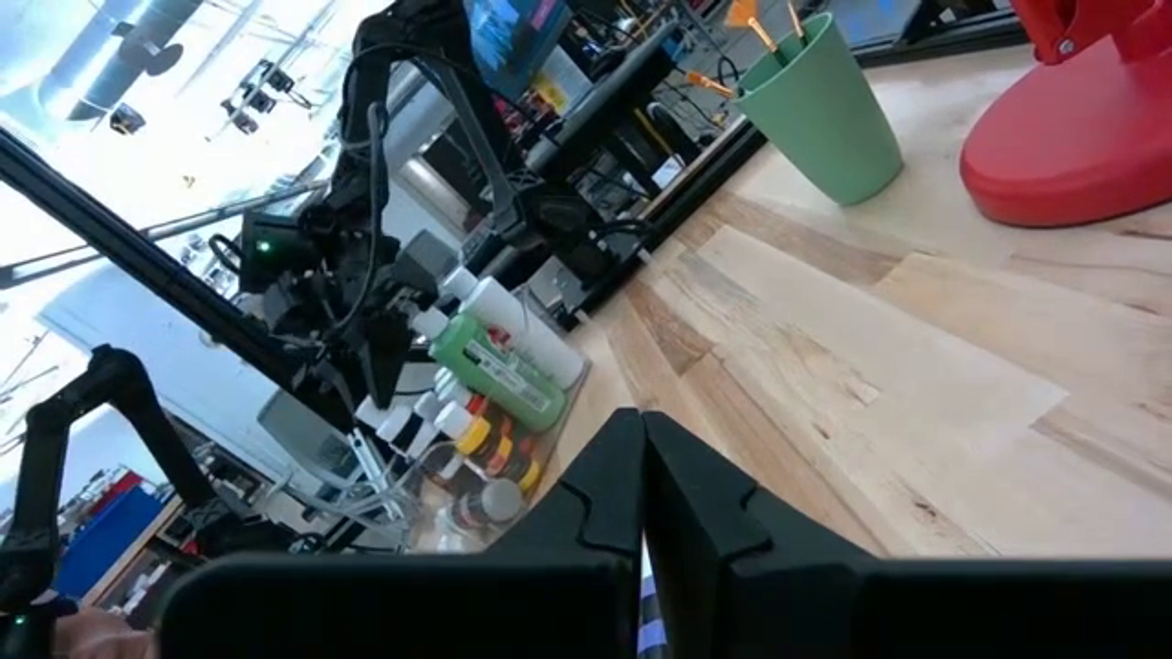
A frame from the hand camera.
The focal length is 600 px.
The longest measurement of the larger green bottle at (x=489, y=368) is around 7 in.
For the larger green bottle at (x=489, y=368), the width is 2 in.
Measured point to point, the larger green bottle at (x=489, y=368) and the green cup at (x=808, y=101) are 14 in apart.
